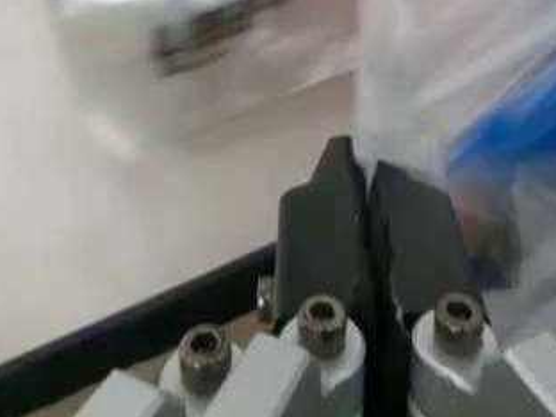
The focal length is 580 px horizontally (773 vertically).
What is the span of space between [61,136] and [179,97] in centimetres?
9.7

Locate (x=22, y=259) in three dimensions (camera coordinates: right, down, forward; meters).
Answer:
(-0.200, 0.029, 0.466)

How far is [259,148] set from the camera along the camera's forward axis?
48.1 centimetres

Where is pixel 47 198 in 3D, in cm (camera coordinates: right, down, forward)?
(-17.4, -0.6, 44.8)

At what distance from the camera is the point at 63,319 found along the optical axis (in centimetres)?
50.6

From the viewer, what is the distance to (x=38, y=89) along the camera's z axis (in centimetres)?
40.6

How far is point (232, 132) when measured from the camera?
1.531 feet

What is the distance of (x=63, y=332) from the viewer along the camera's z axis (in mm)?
512

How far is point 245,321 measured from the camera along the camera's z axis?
0.55 metres

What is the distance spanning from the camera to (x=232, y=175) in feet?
1.59

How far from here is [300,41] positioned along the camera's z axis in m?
0.40

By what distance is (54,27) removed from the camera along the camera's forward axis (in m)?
0.39

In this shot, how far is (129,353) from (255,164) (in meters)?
0.18

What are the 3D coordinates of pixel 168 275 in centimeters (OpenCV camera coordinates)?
(-9.5, 4.4, 51.8)
